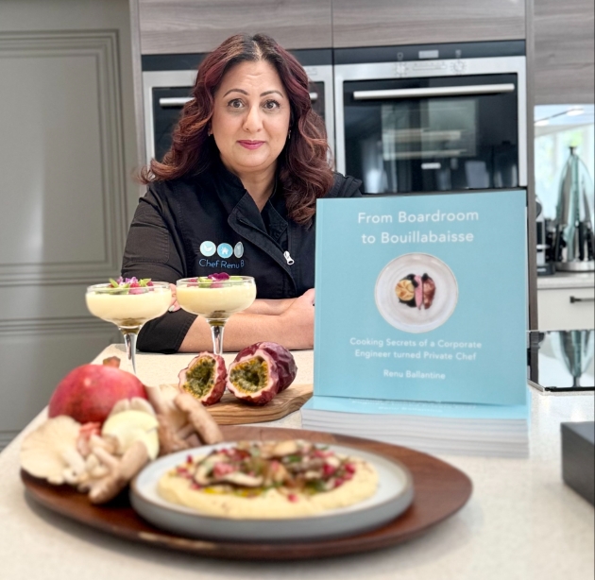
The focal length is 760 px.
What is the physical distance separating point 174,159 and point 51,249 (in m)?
1.90

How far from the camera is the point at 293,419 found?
1021mm

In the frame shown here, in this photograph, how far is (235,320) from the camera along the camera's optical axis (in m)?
1.62

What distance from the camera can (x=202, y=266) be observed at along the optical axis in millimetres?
2021

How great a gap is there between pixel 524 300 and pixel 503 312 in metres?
0.03

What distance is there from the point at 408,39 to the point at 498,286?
2411 mm

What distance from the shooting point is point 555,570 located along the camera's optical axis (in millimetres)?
549

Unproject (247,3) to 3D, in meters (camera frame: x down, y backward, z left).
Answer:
(-1.15, -3.02, 0.20)

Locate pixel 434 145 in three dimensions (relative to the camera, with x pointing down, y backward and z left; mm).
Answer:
(-589, -3086, -562)

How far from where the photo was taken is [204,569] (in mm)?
565

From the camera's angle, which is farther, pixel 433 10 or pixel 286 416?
pixel 433 10

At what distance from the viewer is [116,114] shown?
375cm

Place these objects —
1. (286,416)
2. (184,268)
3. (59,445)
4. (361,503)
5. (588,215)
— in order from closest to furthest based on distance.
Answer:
(361,503) → (59,445) → (286,416) → (184,268) → (588,215)

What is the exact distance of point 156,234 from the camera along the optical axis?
198 cm

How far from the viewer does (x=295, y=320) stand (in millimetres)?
1629

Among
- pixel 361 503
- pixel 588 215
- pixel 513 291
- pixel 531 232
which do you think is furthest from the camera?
pixel 588 215

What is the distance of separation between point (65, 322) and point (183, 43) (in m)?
1.58

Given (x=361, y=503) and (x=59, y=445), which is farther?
(x=59, y=445)

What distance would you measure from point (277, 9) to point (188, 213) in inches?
53.2

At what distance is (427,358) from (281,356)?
0.25m

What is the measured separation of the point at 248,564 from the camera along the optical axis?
1.87ft

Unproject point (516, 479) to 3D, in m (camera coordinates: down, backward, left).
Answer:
(0.19, -0.75, -0.22)

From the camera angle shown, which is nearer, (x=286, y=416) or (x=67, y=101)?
(x=286, y=416)
